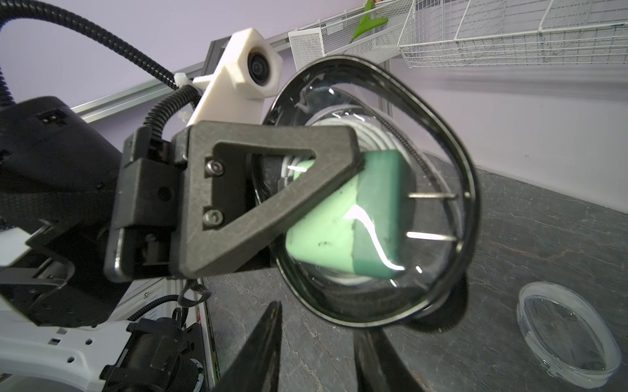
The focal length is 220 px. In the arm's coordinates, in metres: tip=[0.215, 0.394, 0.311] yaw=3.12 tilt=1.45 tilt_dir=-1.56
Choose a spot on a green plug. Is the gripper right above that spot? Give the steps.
Green plug: at (350, 220)
Going straight down, the gripper lands at: (316, 315)
Error right in the picture ≈ 0.024 m
Error up in the picture ≈ 0.009 m
Picture right, in the arm's axes = (cos(yaw), sin(yaw)) = (cos(3.12), sin(3.12)) = (-1.000, 0.022)
Picture up, in the arm's axes = (-sin(yaw), cos(yaw)) = (-0.022, -1.000)
Move = error right × picture right + error up × picture up = 0.024 × (-1.000, 0.022) + 0.009 × (-0.022, -1.000) = (-0.024, -0.008) m
Target = tip + move = (0.215, 0.394) + (-0.024, -0.008) = (0.191, 0.386) m
Length of the move = √((-0.024)² + (-0.008)²) = 0.025 m
Lined up (within 0.02 m)? 0.025 ≥ 0.02, so no
